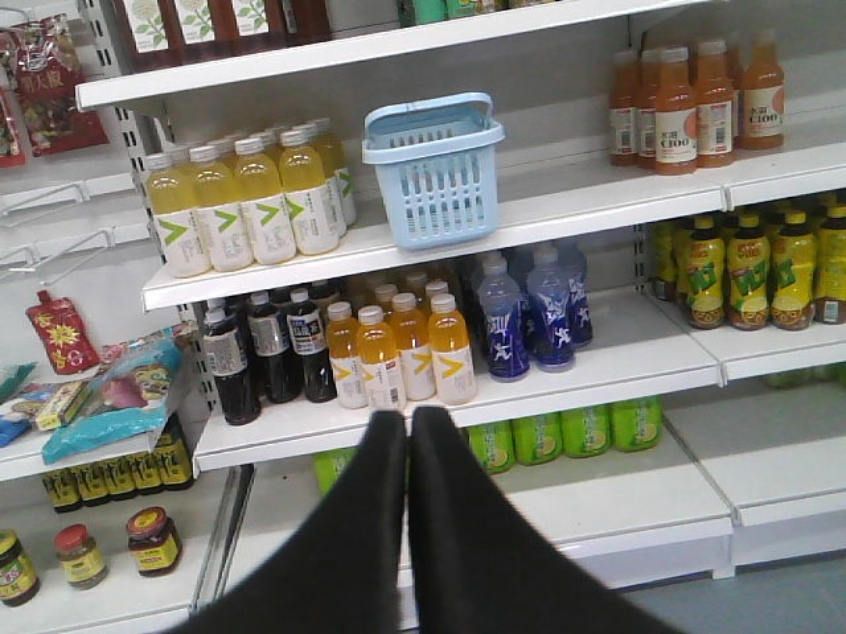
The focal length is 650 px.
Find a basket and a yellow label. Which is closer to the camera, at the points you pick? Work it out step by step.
Basket: pixel (430, 148), depth: about 86.0 cm
Yellow label: pixel (156, 558), depth: about 117.2 cm
Compare the depths: 86.0 < 117.2
Closer to the camera: basket
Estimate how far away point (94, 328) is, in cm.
135.4
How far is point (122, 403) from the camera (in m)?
1.097
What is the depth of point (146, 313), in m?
1.346
